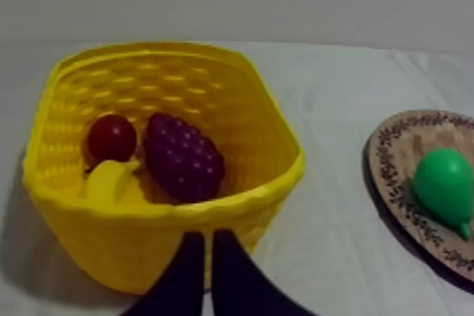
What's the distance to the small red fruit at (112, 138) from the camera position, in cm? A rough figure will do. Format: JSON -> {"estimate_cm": 40}
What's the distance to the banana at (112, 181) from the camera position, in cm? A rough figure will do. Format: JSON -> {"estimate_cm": 37}
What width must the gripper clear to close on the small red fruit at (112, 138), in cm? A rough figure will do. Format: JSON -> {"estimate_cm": 5}
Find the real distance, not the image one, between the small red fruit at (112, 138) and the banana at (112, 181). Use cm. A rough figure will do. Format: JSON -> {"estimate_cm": 5}
